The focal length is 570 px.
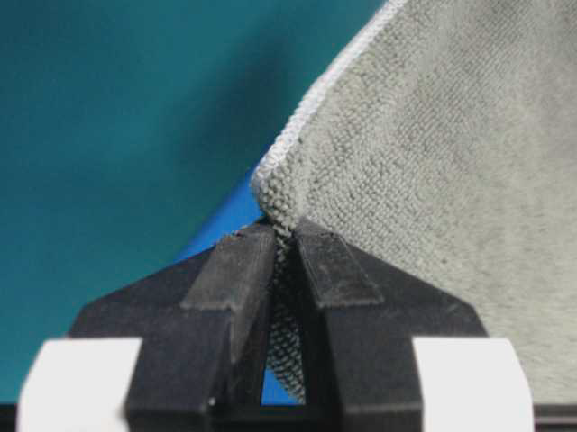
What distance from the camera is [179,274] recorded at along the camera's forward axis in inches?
4.37

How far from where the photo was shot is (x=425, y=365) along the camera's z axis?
0.078 meters

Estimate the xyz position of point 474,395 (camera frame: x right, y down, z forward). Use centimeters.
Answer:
(2.5, 2.3, 7.2)

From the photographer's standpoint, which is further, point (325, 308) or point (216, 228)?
point (216, 228)

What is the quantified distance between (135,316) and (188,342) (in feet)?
0.041

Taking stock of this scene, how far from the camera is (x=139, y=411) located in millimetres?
71

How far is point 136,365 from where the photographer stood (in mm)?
77

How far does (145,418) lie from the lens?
2.79 inches

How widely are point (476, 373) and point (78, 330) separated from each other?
2.32 inches

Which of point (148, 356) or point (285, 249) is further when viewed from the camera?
point (285, 249)

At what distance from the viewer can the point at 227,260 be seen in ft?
0.395

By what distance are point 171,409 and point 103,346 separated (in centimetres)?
1.8

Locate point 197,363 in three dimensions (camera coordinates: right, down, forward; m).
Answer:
(-0.011, 0.020, 0.077)

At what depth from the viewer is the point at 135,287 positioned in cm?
10.4

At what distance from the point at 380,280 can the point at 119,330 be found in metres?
0.047

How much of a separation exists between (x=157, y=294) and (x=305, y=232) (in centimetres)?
5.3

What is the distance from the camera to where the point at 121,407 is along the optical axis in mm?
72

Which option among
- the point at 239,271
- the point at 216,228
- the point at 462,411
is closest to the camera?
the point at 462,411

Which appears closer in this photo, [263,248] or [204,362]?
[204,362]

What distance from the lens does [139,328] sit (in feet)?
0.294

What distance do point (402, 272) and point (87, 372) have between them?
62 mm

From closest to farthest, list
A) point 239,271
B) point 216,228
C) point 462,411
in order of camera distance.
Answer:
1. point 462,411
2. point 239,271
3. point 216,228

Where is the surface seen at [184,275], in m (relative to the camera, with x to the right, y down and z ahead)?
(-0.018, 0.012, 0.110)
